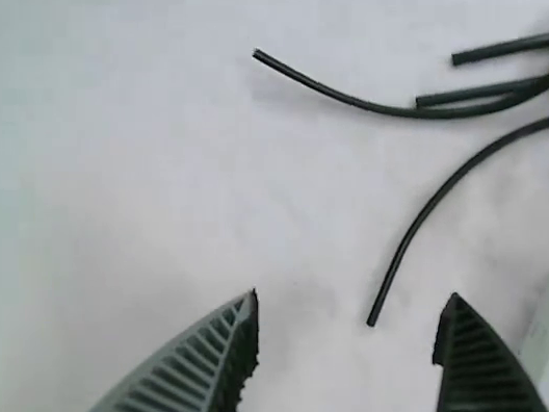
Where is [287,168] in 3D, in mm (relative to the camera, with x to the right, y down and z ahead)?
(5, -14, 177)

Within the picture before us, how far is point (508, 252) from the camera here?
15.9 centimetres

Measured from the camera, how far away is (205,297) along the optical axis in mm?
180

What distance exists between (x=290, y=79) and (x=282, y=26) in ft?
0.067

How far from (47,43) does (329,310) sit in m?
0.159

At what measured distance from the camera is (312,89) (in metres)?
0.176

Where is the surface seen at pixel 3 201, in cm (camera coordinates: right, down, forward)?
(-11.5, -0.2, 20.2)

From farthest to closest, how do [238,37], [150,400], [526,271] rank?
1. [238,37]
2. [526,271]
3. [150,400]

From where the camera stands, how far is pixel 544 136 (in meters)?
0.159

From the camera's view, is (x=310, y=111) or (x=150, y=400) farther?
(x=310, y=111)

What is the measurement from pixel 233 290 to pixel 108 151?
76 millimetres

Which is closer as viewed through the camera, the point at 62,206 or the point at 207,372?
the point at 207,372

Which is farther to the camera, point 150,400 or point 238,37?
point 238,37

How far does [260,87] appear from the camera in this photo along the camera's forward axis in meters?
0.181

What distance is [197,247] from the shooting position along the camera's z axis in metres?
0.182

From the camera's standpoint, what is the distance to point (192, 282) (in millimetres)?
182

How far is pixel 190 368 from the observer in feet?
0.326

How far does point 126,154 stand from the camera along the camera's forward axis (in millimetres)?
191

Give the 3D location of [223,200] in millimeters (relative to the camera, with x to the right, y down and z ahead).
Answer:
(-20, -2, 181)

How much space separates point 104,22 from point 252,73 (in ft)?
0.219

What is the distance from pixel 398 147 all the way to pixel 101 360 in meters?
0.141

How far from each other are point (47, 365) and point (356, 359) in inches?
4.90

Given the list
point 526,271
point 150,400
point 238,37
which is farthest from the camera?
point 238,37
